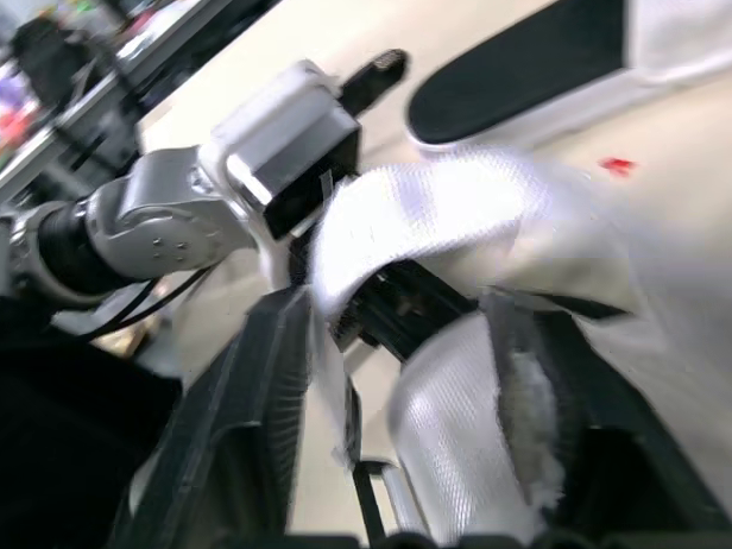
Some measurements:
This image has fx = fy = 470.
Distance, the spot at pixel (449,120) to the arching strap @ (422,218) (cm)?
14.4 cm
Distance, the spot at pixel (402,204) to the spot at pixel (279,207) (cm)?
3.5 cm
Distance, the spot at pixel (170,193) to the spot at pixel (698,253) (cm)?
22.7 cm
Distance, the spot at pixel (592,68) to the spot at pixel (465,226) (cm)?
15.2 cm
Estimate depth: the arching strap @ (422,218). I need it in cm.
12.6 cm
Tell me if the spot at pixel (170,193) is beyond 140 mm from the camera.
yes
